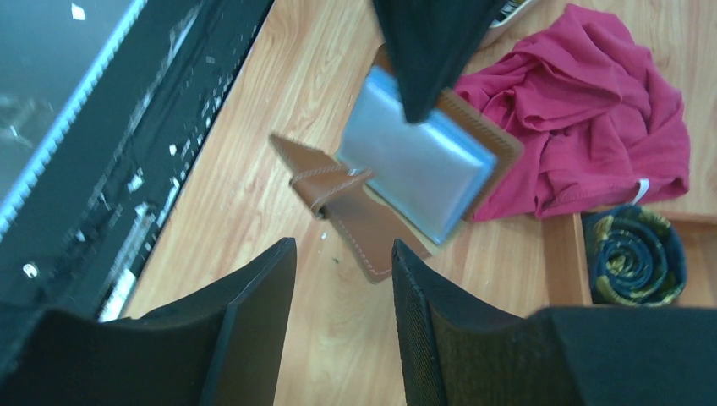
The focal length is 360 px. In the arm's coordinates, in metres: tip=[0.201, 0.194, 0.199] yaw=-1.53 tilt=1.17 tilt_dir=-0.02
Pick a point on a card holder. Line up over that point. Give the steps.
Card holder: pixel (429, 168)
Spot straight below the gripper: (319, 284)
Error right in the image ≈ 0.052 m
Error up in the image ≈ 0.052 m
Image right, in the arm's axes = (cos(yaw), sin(yaw)) = (cos(-1.53), sin(-1.53)) = (0.041, -0.999)
Image up, in the arm's axes = (-sin(yaw), cos(yaw)) = (0.999, 0.041)
Move = error right × image right + error up × image up = 0.052 × (0.041, -0.999) + 0.052 × (0.999, 0.041) = (0.054, -0.050) m
New position = tip + move = (0.201, 0.194) + (0.054, -0.050) = (0.255, 0.144) m
Distance to move = √(0.054² + (-0.050)²) = 0.074 m
Already lined up (within 0.02 m)? 0.074 ≥ 0.02, so no
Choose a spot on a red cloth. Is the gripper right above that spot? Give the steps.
Red cloth: pixel (576, 93)
Spot straight below the gripper: (319, 284)
Error right in the image ≈ 0.238 m
Error up in the image ≈ 0.177 m
Image right, in the arm's axes = (cos(yaw), sin(yaw)) = (cos(-1.53), sin(-1.53)) = (0.041, -0.999)
Image up, in the arm's axes = (-sin(yaw), cos(yaw)) = (0.999, 0.041)
Move = error right × image right + error up × image up = 0.238 × (0.041, -0.999) + 0.177 × (0.999, 0.041) = (0.187, -0.231) m
New position = tip + move = (0.201, 0.194) + (0.187, -0.231) = (0.388, -0.037) m
Distance to move = √(0.187² + (-0.231)²) = 0.297 m
Lined up (within 0.02 m)? 0.297 ≥ 0.02, so no
